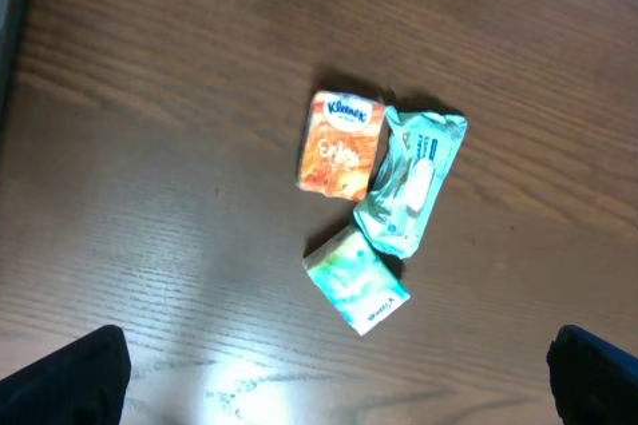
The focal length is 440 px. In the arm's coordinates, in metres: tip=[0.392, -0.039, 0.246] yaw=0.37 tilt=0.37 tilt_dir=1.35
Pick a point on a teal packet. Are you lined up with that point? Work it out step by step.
Teal packet: at (395, 209)
Where the gripper would land: (266, 192)
Gap right in the picture ≈ 0.095 m
Gap up in the picture ≈ -0.009 m
Picture right, in the arm's axes = (cos(yaw), sin(yaw)) = (cos(0.37), sin(0.37)) = (0.932, 0.362)
Picture up, in the arm's axes = (-sin(yaw), cos(yaw)) = (-0.362, 0.932)
Move = gap right × picture right + gap up × picture up = 0.095 × (0.932, 0.362) + (-0.009) × (-0.362, 0.932) = (0.092, 0.026) m
Goal = tip + move = (0.392, -0.039) + (0.092, 0.026) = (0.484, -0.013) m
Distance to move = √(0.092² + 0.026²) = 0.096 m
Lined up (within 0.02 m)? 0.096 ≥ 0.02, so no
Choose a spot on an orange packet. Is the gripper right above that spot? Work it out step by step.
Orange packet: at (345, 116)
Where the gripper would land: (266, 192)
Gap right in the picture ≈ 0.056 m
Gap up in the picture ≈ 0.059 m
Picture right, in the arm's axes = (cos(yaw), sin(yaw)) = (cos(0.37), sin(0.37)) = (0.932, 0.362)
Picture up, in the arm's axes = (-sin(yaw), cos(yaw)) = (-0.362, 0.932)
Move = gap right × picture right + gap up × picture up = 0.056 × (0.932, 0.362) + 0.059 × (-0.362, 0.932) = (0.031, 0.075) m
Goal = tip + move = (0.392, -0.039) + (0.031, 0.075) = (0.423, 0.036) m
Distance to move = √(0.031² + 0.075²) = 0.081 m
Lined up (within 0.02 m)? 0.081 ≥ 0.02, so no
